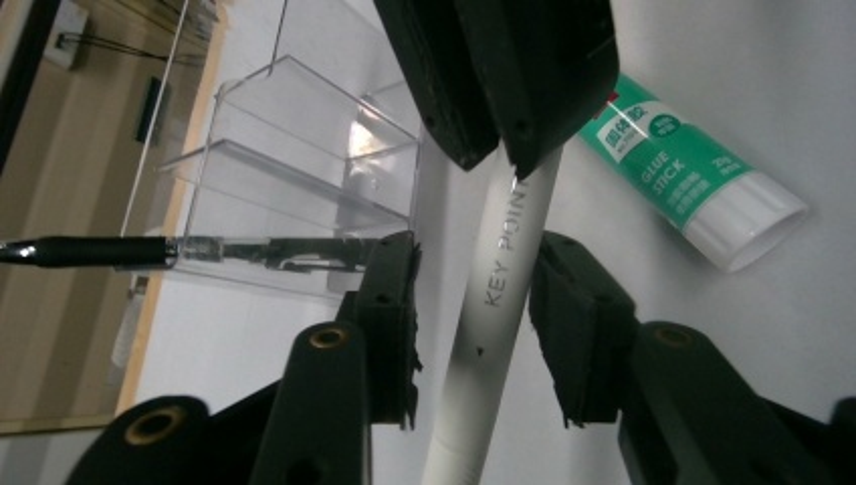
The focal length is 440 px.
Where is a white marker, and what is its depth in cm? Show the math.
Location: (517, 197)
Endpoints: (463, 309), (520, 323)
Span in pixels = sqrt((520 - 463)^2 + (323 - 309)^2) = 59 px
Actual span: about 1.2 cm
Distance from the camera = focal length * actual span / span in pixels = 440 * 1.2 / 59 = 8.9 cm
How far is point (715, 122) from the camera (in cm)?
14.1
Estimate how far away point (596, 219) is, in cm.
15.8
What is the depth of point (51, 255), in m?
0.149
